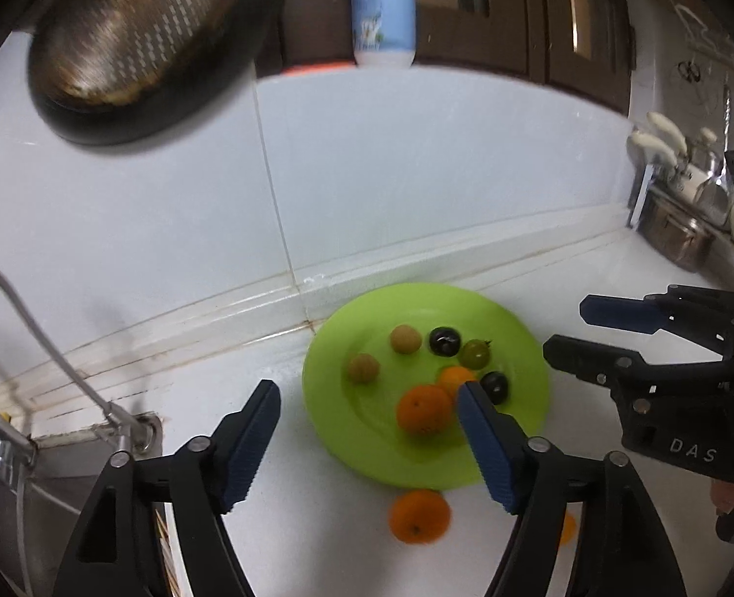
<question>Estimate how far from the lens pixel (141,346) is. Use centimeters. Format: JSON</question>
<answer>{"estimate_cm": 25.5}</answer>
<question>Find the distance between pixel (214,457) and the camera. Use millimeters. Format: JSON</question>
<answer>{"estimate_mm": 69}</answer>
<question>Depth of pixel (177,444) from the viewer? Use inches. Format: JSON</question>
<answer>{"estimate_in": 8.4}</answer>
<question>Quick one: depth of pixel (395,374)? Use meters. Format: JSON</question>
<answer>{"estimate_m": 0.259}</answer>
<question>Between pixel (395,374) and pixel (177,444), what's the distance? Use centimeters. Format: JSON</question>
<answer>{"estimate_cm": 21.7}</answer>
